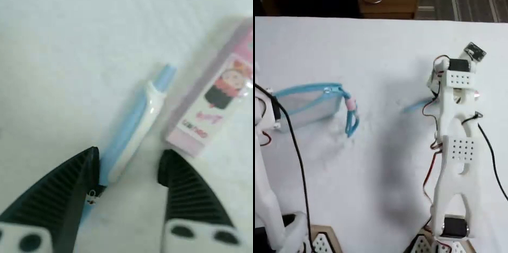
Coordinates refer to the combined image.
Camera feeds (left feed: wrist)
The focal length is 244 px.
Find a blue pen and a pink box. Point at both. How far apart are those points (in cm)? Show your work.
Blue pen: at (133, 125), depth ≈ 12.4 cm
Pink box: at (225, 84), depth ≈ 10.8 cm
Difference across the image ≈ 4.3 cm
Depth difference = 12.4 - 10.8 = 1.6 cm
Distance = sqrt(difference across the image^2 + depth difference^2) = sqrt(4.3^2 + 1.6^2) = 4.6 cm
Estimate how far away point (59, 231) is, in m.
0.082
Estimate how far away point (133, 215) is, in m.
0.140
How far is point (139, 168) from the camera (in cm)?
13.3
